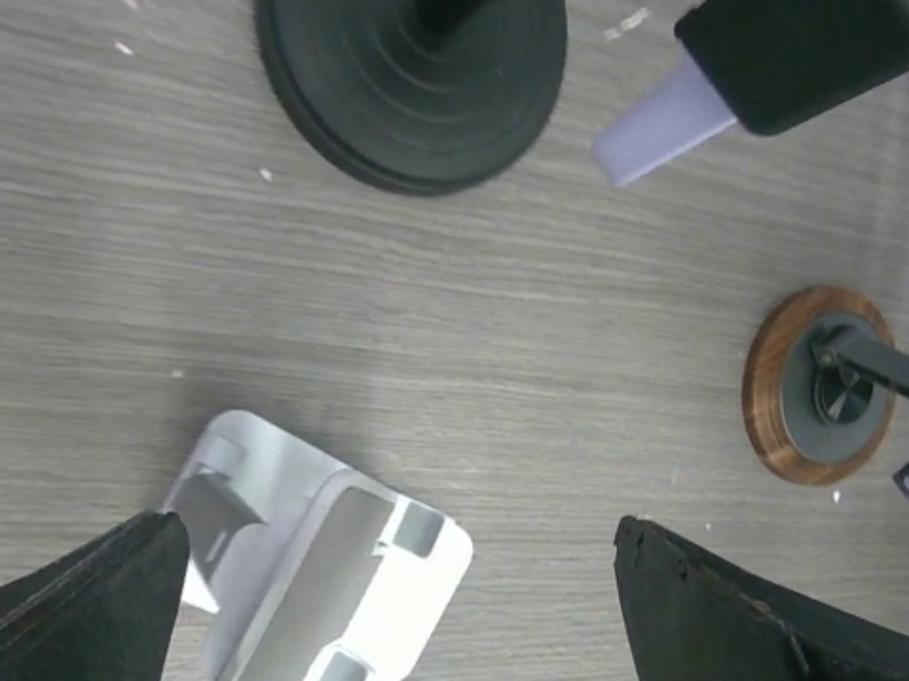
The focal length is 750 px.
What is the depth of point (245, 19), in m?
0.240
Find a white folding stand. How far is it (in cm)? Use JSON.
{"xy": [285, 570], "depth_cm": 13.9}
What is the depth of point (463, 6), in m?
0.224
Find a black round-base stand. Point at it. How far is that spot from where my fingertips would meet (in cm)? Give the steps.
Where the fingertips would meet: at (398, 528), depth ≈ 14.9 cm
Black round-base stand: at (420, 80), depth ≈ 24.6 cm
Ahead = object depth - fingertip depth = 24.6 - 14.9 = 9.7 cm
Right of the fingertips ≈ 0.5 cm
Down from the fingertips ≈ -13.6 cm
Total distance = sqrt(ahead^2 + right^2 + down^2) = sqrt(9.7^2 + 0.5^2 + (-13.6)^2) = 16.7 cm
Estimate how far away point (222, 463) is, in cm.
23.2
